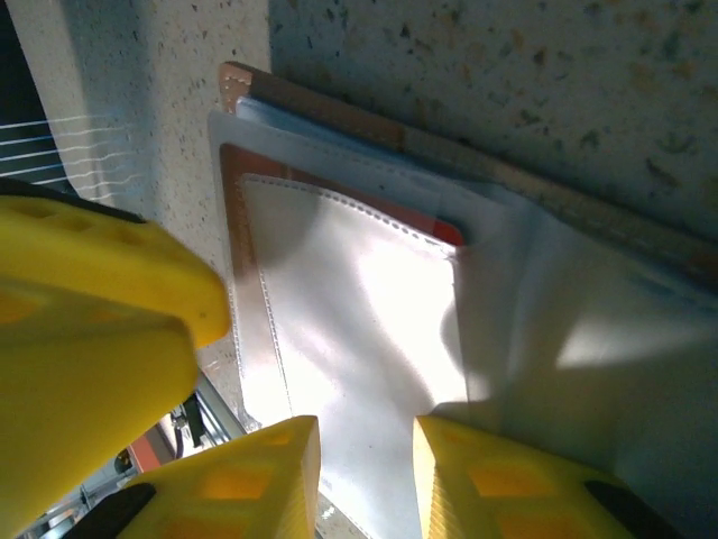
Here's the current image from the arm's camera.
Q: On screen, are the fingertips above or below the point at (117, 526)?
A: Above
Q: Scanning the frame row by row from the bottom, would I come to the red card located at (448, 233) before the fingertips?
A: No
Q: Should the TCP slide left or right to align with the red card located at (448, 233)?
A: Right
